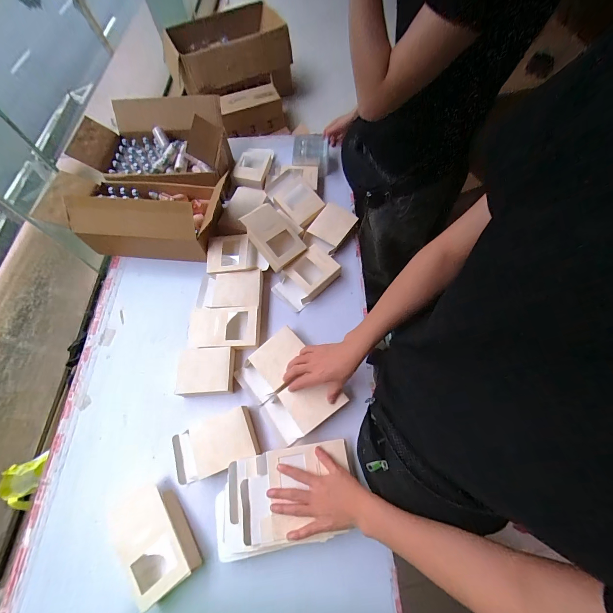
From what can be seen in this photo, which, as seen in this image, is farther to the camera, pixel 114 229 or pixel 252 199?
pixel 252 199

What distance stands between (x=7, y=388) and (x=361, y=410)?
5.144 feet

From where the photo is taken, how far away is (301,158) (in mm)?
786

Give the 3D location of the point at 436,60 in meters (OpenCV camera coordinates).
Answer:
(0.196, -0.370, 0.430)

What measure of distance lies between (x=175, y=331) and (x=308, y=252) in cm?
35.6

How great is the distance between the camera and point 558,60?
1.552ft

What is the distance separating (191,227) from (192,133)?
1.086ft

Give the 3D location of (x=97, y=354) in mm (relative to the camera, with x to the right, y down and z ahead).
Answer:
(-463, 106, 634)

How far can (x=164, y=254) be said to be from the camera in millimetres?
717

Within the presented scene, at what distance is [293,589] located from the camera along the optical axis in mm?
465

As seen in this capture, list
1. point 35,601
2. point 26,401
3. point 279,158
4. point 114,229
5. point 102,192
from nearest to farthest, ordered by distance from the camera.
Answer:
point 35,601 < point 114,229 < point 102,192 < point 279,158 < point 26,401

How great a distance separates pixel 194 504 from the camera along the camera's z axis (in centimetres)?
51.4

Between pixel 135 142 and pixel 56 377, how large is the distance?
1.19 m

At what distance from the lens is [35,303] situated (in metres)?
1.38

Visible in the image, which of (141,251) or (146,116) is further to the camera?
(146,116)

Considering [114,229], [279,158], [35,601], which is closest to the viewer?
[35,601]

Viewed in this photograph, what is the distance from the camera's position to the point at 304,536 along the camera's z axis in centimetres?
44.1

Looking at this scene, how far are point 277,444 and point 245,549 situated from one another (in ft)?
0.52

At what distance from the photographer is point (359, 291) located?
669 millimetres

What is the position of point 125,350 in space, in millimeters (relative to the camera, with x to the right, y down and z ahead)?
(-403, 98, 638)

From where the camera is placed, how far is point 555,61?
472 millimetres

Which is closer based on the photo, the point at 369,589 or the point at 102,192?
the point at 369,589

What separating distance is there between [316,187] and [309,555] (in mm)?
779
